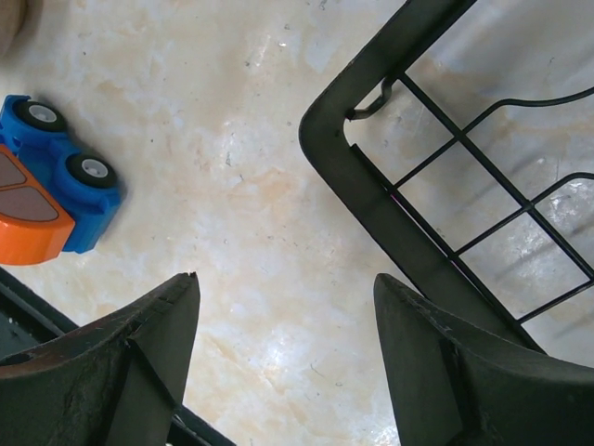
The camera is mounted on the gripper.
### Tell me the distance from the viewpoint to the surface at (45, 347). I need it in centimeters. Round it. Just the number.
8

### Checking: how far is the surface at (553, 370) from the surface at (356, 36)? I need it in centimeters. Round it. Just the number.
15

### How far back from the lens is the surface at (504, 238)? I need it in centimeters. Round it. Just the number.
17

